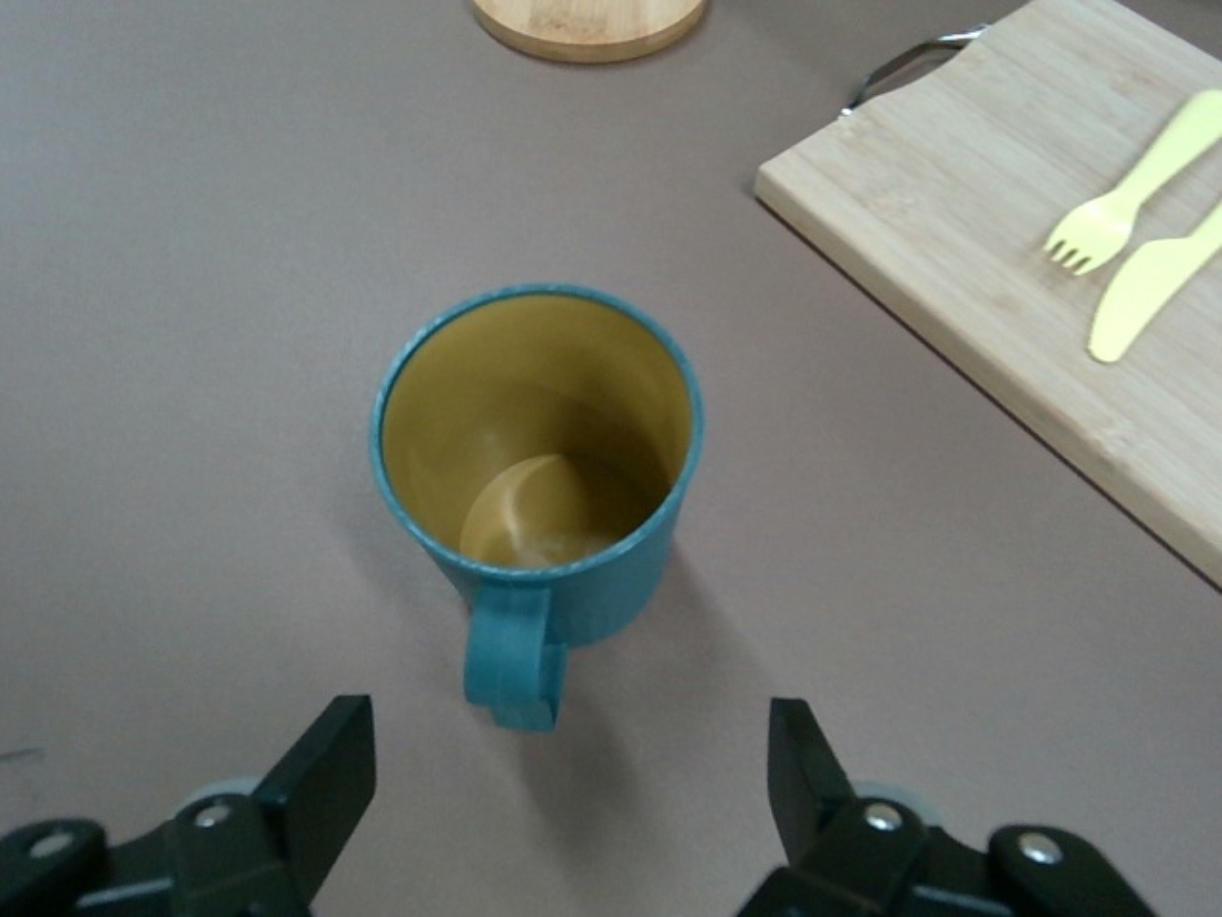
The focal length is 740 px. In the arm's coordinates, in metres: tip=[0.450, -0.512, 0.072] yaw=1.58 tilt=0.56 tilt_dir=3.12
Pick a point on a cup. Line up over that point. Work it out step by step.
Cup: pixel (533, 459)
Going straight down, the gripper lands at: (581, 777)
Gap right in the picture: about -0.019 m
Gap up in the picture: about 0.112 m
Picture right, in the arm's axes = (cos(yaw), sin(yaw)) = (cos(1.58), sin(1.58)) = (-0.009, 1.000)
Picture up, in the arm's axes = (-sin(yaw), cos(yaw)) = (-1.000, -0.009)
Move = gap right * picture right + gap up * picture up = -0.019 * (-0.009, 1.000) + 0.112 * (-1.000, -0.009) = (-0.112, -0.020) m
Goal = tip + move = (0.450, -0.512) + (-0.112, -0.020) = (0.338, -0.532) m
Distance to move = sqrt((-0.112)^2 + (-0.020)^2) = 0.114 m
Already lined up (within 0.02 m)? 0.114 >= 0.02, so no
